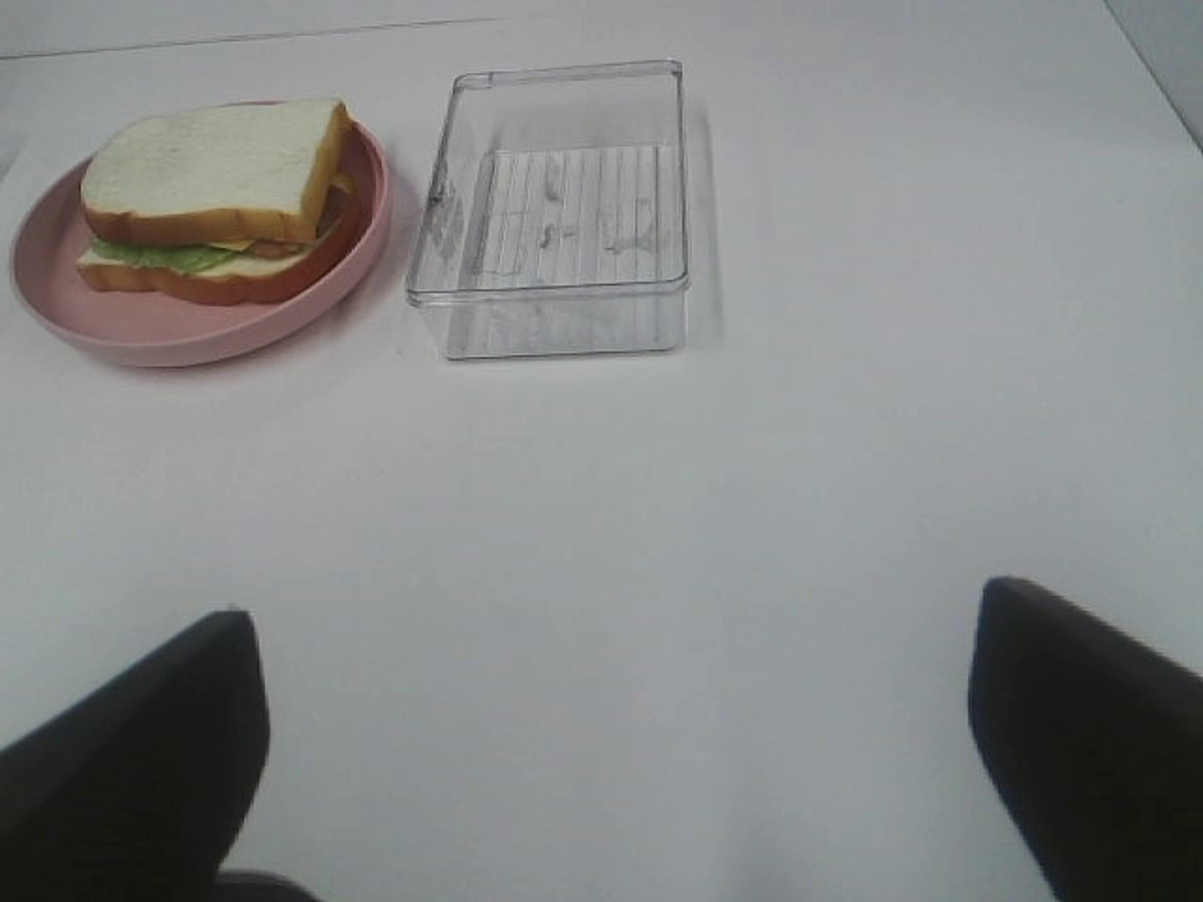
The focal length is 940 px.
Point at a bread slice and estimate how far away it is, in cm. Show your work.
Position in the image: (218, 173)
Opposite edges: (82, 177), (334, 170)
Apparent size = √((334 - 82)² + (177 - 170)²) = 252 px
Physical size ≈ 13.7 cm
Distance = focal length · physical size / apparent size = 940 · 13.7 / 252 = 51.1 cm
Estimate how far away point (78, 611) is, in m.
0.395
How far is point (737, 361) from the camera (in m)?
0.448
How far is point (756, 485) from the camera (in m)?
0.401
